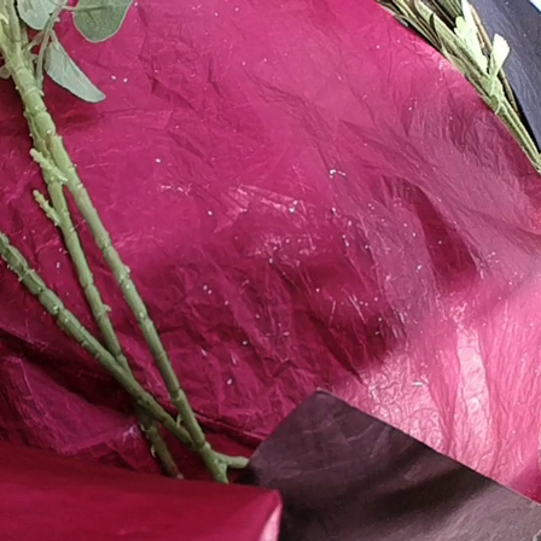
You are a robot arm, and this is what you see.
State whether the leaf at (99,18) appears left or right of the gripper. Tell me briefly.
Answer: Looks like left.
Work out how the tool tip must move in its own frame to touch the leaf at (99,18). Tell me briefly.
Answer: Shift 0.060 m left, 0.131 m up and 0.099 m forward.
